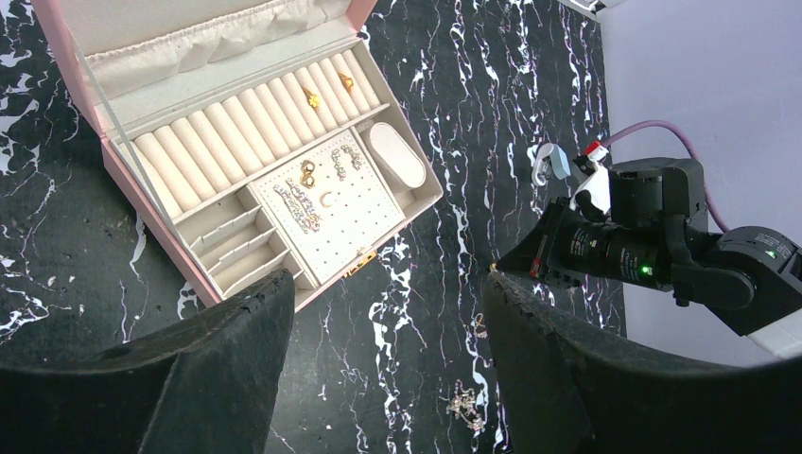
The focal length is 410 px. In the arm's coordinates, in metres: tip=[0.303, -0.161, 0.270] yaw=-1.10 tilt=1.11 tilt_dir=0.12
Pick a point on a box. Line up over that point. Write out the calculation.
Box: at (163, 61)
Where the gripper would land: (223, 279)
Gap right in the picture ≈ -0.067 m
Gap up in the picture ≈ 0.132 m
Picture right, in the arm's axes = (cos(yaw), sin(yaw)) = (cos(-1.10), sin(-1.10)) = (0.454, -0.891)
Picture up, in the arm's axes = (-sin(yaw), cos(yaw)) = (0.891, 0.454)
Move = gap right × picture right + gap up × picture up = -0.067 × (0.454, -0.891) + 0.132 × (0.891, 0.454) = (0.087, 0.120) m
Target = tip + move = (0.303, -0.161) + (0.087, 0.120) = (0.390, -0.041) m
Length of the move = √(0.087² + 0.120²) = 0.148 m
Already lined up (within 0.02 m)? 0.148 ≥ 0.02, so no
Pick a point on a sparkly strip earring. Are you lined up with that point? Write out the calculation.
Sparkly strip earring: at (299, 194)
Where the gripper would land: (223, 279)
Gap right in the picture ≈ 0.038 m
Gap up in the picture ≈ 0.067 m
Picture right, in the arm's axes = (cos(yaw), sin(yaw)) = (cos(-1.10), sin(-1.10)) = (0.454, -0.891)
Picture up, in the arm's axes = (-sin(yaw), cos(yaw)) = (0.891, 0.454)
Move = gap right × picture right + gap up × picture up = 0.038 × (0.454, -0.891) + 0.067 × (0.891, 0.454) = (0.077, -0.003) m
Target = tip + move = (0.303, -0.161) + (0.077, -0.003) = (0.380, -0.164) m
Length of the move = √(0.077² + (-0.003)²) = 0.077 m
Lined up (within 0.02 m)? 0.077 ≥ 0.02, so no
